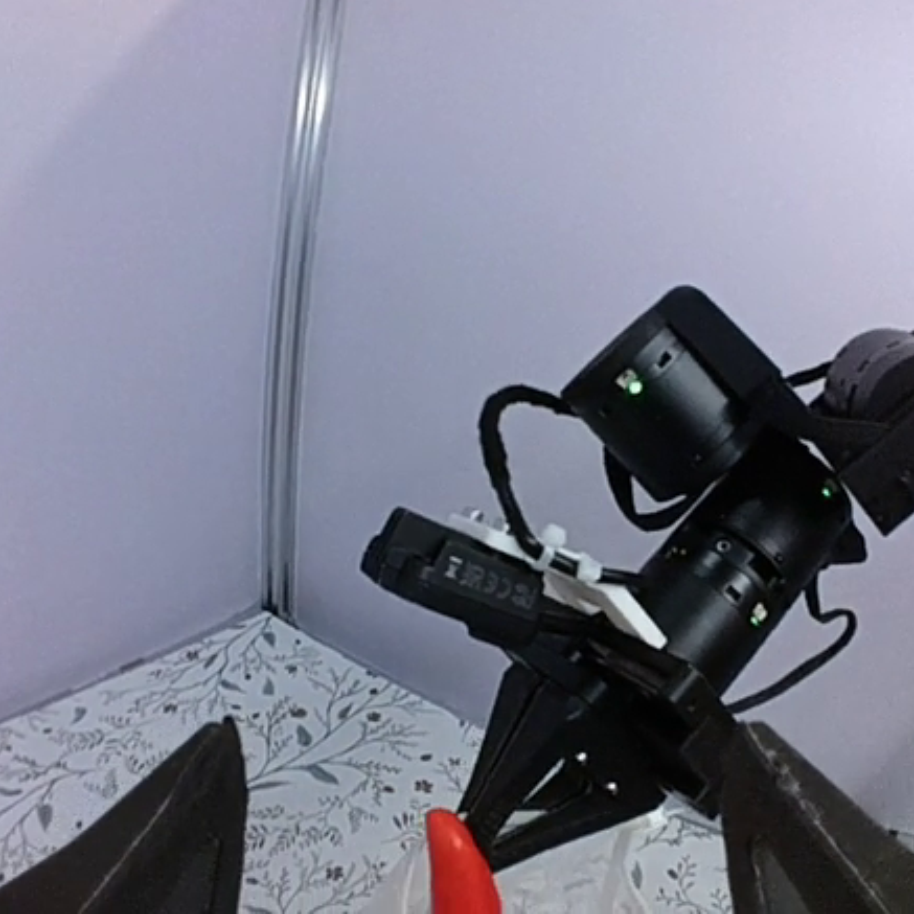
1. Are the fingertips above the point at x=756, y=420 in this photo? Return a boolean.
False
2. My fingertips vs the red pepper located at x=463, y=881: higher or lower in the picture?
Higher
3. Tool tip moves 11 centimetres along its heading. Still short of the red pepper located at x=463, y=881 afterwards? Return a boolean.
False
